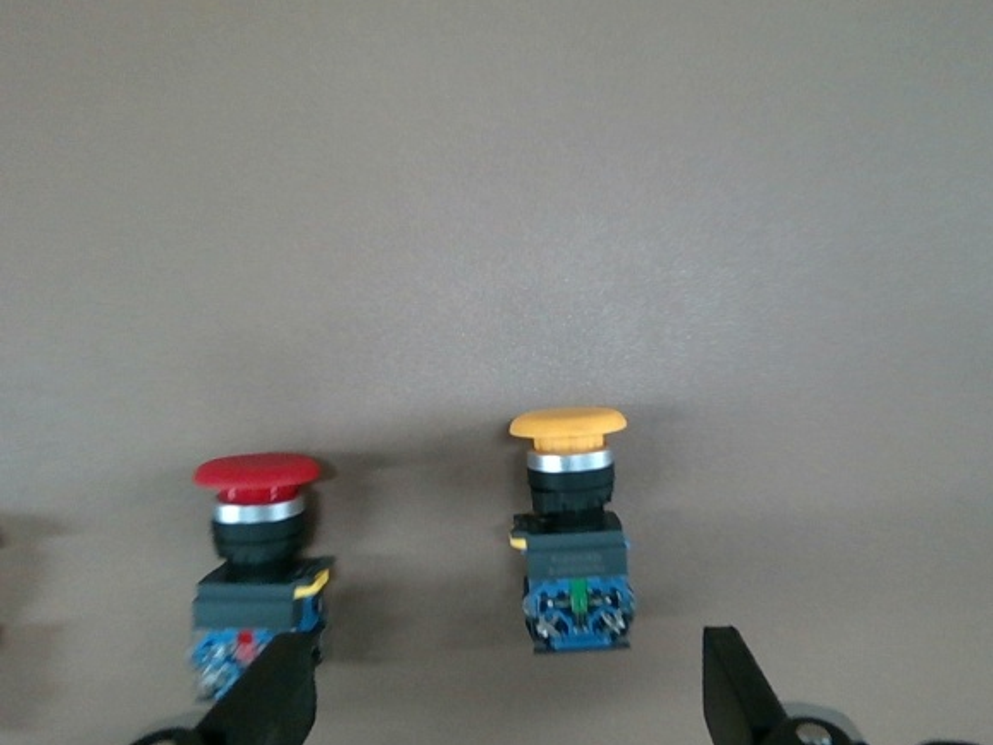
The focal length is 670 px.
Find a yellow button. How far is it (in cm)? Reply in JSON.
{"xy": [576, 430], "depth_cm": 22.0}
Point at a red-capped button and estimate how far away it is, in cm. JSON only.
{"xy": [245, 478], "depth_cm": 21.4}
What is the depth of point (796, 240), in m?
0.25
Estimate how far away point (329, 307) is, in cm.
24.3
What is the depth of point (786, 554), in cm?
25.0
